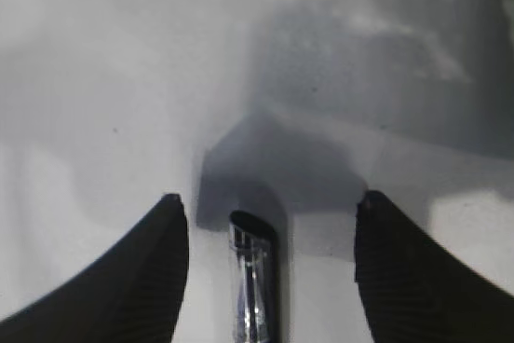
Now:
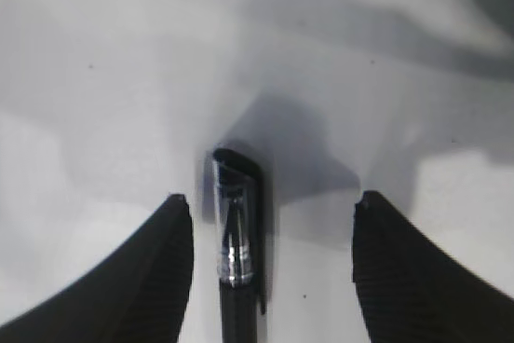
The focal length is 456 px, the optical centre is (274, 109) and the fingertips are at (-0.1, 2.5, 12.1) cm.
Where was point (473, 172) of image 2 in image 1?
[486, 213]
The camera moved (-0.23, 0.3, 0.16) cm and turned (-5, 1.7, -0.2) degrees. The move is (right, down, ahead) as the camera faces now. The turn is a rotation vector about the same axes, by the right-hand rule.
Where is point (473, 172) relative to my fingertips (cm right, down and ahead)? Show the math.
Same point in image 1: (486, 213)
Lens distortion: too large to triangulate
Depth: about 11.6 cm
Right of the camera = (x - centre x) * depth / focal length = (473 - 274) * 11.6 / 456 = 5.1 cm
Down from the camera = (y - centre y) * depth / focal length = (172 - 109) * 11.6 / 456 = 1.6 cm
From the fingertips = (right, down, depth) - fingertips = (5.1, 1.6, 11.6) - (-0.1, 2.5, 12.1) = (5.2, -0.9, -0.5) cm
If I closed now, would that point be between the fingertips? no
